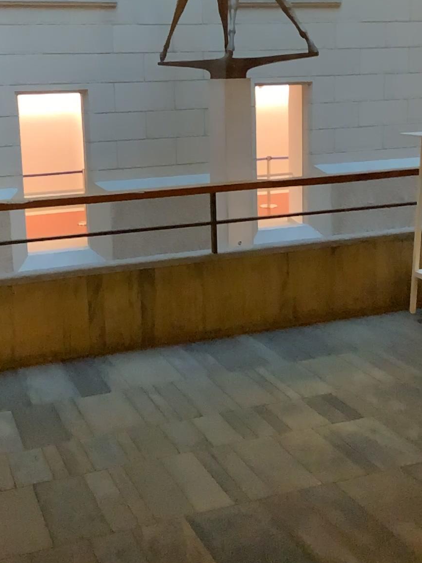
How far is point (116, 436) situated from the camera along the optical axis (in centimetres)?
352

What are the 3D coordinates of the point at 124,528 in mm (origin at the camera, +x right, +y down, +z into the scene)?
(-305, 857, 2817)

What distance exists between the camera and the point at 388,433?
3499 mm

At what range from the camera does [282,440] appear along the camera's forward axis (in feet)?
11.3

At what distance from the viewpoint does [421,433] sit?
349 centimetres

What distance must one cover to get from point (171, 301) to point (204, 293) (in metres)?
0.22

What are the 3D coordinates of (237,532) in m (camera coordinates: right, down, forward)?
(0.09, 0.85, 2.79)

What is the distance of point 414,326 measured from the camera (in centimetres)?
494

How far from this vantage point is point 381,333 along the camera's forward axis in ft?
15.8

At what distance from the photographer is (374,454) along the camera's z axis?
331 centimetres

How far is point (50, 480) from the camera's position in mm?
3137

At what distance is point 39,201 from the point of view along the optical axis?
4442 millimetres

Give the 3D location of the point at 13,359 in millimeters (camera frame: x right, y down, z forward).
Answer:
(-1110, 438, 4419)
